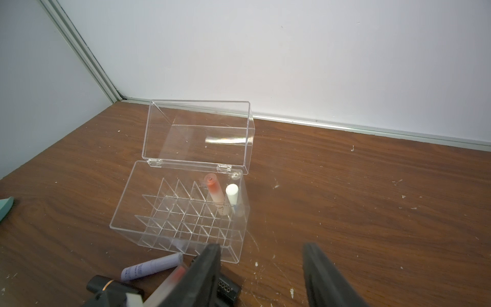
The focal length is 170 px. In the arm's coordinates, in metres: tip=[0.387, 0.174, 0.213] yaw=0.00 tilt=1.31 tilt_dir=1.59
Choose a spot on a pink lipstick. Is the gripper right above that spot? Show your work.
Pink lipstick: pixel (214, 194)
Going straight down, the gripper lands: below the image
Gap right in the image ≈ -0.073 m
Gap up in the image ≈ 0.128 m
Image right, in the arm's axes = (cos(yaw), sin(yaw)) = (cos(0.00), sin(0.00)) = (1.000, 0.000)
Image up, in the arm's axes = (-sin(yaw), cos(yaw)) = (0.000, 1.000)
Move = gap right × image right + gap up × image up = -0.073 × (1.000, 0.000) + 0.128 × (0.000, 1.000) = (-0.073, 0.128) m
Goal = tip + move = (0.387, 0.174) + (-0.073, 0.128) = (0.314, 0.302) m
Length of the move = √((-0.073)² + 0.128²) = 0.147 m
Lined up (within 0.02 m)? 0.147 ≥ 0.02, so no
